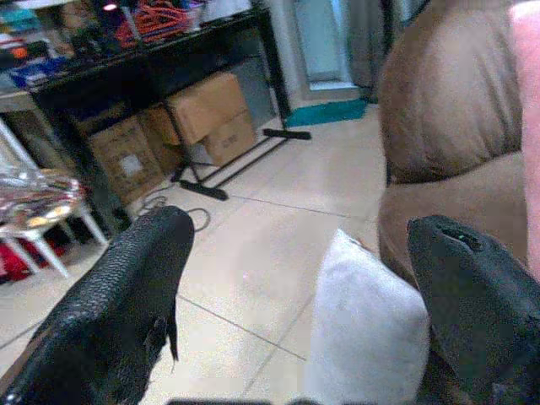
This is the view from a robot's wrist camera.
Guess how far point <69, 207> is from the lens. 1.28 meters.
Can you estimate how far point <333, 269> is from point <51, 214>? 1.14 meters.
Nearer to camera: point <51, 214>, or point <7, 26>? Point <51, 214>.
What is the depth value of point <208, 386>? 0.83 meters.
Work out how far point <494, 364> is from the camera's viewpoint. 0.07 meters.
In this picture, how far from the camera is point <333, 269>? 0.61 meters.
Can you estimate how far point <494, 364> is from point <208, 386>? 0.90 meters.
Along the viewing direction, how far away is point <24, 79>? 1.39 meters.
